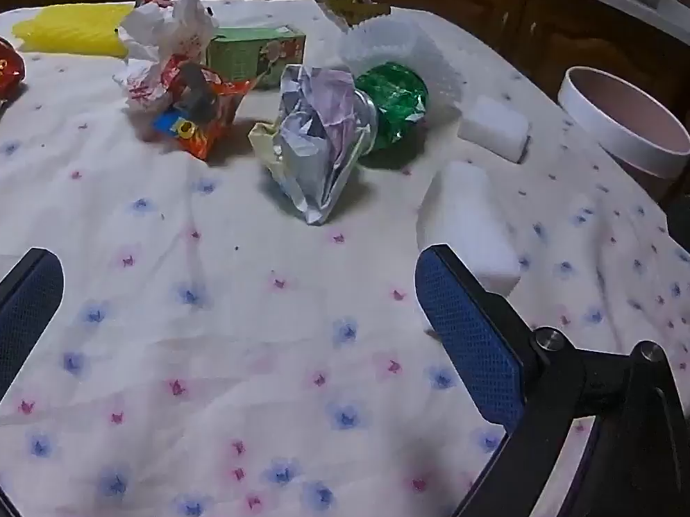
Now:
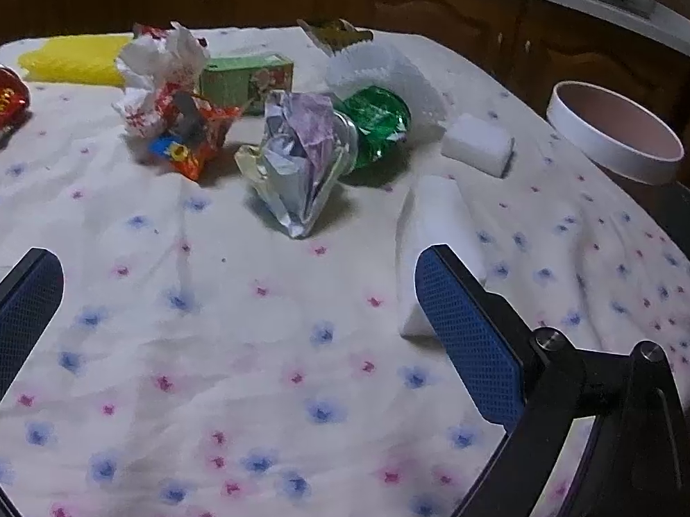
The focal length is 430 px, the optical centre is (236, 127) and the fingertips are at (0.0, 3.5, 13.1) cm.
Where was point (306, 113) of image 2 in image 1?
[327, 90]
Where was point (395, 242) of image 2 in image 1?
[416, 231]
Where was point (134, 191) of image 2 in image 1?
[137, 171]
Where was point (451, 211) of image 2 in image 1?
[482, 199]
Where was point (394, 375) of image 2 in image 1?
[421, 375]
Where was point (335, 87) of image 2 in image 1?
[350, 62]
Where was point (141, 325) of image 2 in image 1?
[150, 323]
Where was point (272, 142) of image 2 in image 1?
[289, 120]
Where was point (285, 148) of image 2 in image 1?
[303, 127]
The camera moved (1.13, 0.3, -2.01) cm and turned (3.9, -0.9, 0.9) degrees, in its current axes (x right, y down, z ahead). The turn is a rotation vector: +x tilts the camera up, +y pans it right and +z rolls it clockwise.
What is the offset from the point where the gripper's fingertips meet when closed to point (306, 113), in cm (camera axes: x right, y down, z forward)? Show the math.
Match in image 1: (327, 90)
Lens distortion: small
With the camera's turn undone = (327, 90) rotated by (-3.9, 0.9, -0.9) degrees = (333, 118)
Parallax in x = 333 - 306 = 27 px
Pixels from centre = 333 - 236 = 97 px
Depth = (focal length * move right - pixels from centre * move ahead) / parallax = (430 * 1.13 - 97 * (-2.01)) / 27 = (485.9 - (-194.97)) / 27 = 680.87 / 27 = 25.2 cm
Right of the camera = (x - centre x) * depth / focal length = (306 - 236) * 25.2 / 430 = 4.1 cm
Down from the camera = (y - centre y) * depth / focal length = (113 - 127) * 25.2 / 430 = -0.8 cm
From the fingertips = (right, down, depth) - fingertips = (4.1, -0.8, 25.2) - (0.0, 3.5, 13.1) = (4.1, -4.3, 12.1) cm
Would the fingertips close on that exact spot? no
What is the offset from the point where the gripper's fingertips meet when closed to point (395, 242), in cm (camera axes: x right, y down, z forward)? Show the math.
Match in image 1: (416, 231)
Lens distortion: too large to triangulate
Depth ≈ 23.8 cm
Right of the camera ≈ 9.6 cm
Down from the camera ≈ 6.9 cm
From the fingertips = (right, down, depth) - fingertips = (9.6, 6.9, 23.8) - (0.0, 3.5, 13.1) = (9.6, 3.4, 10.7) cm
Would the fingertips close on that exact spot? no
